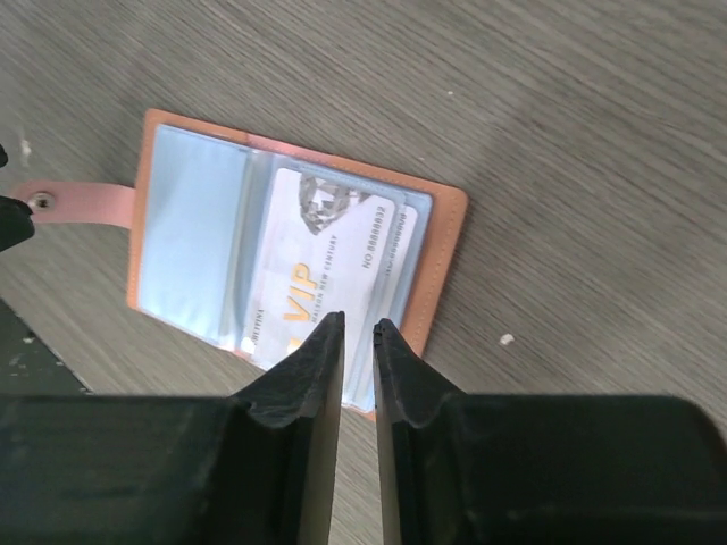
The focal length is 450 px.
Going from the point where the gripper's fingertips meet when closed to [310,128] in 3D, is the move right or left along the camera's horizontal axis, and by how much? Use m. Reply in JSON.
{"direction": "left", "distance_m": 0.020}

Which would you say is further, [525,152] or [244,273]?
[244,273]

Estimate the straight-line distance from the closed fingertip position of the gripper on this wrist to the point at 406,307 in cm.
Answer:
3.4

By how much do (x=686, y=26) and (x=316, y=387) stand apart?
0.503 ft

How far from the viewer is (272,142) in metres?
0.19

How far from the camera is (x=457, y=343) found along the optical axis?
7.04 inches

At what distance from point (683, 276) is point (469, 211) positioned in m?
0.07

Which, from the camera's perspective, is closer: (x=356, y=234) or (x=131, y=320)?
(x=356, y=234)

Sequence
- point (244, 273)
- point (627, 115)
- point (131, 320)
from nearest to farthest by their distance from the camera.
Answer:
point (627, 115), point (244, 273), point (131, 320)

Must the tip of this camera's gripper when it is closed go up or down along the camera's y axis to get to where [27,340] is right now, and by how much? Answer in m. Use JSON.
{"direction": "down", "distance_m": 0.025}

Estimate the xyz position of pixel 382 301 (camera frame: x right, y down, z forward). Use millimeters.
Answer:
(7, 12, 178)

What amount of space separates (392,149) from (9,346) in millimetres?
284

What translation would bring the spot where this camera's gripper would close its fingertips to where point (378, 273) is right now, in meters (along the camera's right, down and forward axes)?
(0.008, -0.018, 0.028)

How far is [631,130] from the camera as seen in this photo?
145 millimetres

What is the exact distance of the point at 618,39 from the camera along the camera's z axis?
5.58 inches

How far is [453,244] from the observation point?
17.1cm

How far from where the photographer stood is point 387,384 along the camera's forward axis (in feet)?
0.29

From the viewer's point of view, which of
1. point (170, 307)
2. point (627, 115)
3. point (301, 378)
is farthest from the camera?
point (170, 307)

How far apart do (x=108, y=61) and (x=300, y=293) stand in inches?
6.00

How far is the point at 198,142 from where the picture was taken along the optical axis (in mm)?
202

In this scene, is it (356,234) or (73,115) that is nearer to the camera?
(356,234)

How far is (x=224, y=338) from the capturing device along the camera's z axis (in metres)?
0.21

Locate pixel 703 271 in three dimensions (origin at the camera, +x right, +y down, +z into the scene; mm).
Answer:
(111, 0, 144)

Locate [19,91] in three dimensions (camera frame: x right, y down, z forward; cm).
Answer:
(-19.0, -9.9, 24.2)

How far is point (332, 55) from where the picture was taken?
0.18 meters

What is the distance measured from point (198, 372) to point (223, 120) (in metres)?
0.13

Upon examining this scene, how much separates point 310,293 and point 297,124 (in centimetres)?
7.2
